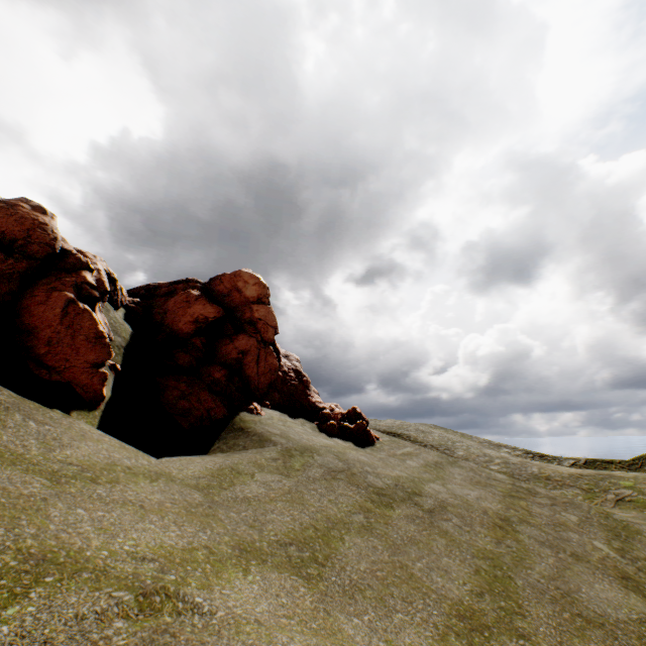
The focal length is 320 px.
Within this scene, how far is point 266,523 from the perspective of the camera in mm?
7250

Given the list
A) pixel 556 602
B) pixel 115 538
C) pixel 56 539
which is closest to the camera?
pixel 56 539

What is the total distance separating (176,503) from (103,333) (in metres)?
6.08

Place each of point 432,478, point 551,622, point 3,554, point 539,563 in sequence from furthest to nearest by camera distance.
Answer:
point 432,478 → point 539,563 → point 551,622 → point 3,554

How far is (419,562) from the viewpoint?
761 cm

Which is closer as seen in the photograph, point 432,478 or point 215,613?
point 215,613

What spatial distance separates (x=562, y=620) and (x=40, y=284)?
51.5ft

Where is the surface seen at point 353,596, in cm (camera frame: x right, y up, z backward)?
(56, -493, -583)

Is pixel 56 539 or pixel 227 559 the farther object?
pixel 227 559

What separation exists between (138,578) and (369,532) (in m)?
6.06

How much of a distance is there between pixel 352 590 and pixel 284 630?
2329mm

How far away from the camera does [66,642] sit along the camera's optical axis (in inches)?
114

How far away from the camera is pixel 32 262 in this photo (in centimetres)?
946

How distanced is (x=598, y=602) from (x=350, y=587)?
22.1 ft

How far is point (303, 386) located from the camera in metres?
20.2

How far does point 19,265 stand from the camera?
925 centimetres

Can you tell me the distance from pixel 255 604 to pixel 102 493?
340cm

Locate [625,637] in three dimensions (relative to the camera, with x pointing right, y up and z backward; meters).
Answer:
(6.50, -6.76, -6.95)

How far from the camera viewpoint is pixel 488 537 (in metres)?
9.72

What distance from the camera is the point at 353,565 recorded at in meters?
6.73

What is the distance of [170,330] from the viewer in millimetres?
16875

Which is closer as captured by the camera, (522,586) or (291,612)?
(291,612)

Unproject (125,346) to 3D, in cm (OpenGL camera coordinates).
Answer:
(-806, -97, -1320)
